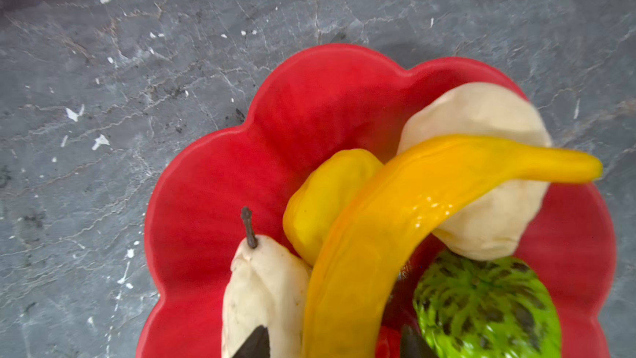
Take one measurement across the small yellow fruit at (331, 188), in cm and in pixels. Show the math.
Actual size ≈ 5.6 cm
Opposite edges: (292, 245), (360, 148)
Apparent size = √((360 - 292)² + (245 - 148)²) = 118 px
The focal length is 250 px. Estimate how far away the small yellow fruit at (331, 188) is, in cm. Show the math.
Depth = focal length × actual size / apparent size = 250 × 5.6 / 118 = 11.9 cm
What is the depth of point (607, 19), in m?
0.193
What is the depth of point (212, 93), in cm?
17.2
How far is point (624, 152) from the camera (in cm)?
19.2
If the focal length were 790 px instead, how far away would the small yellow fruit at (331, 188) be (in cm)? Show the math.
Depth = focal length × actual size / apparent size = 790 × 5.6 / 118 = 37.5 cm
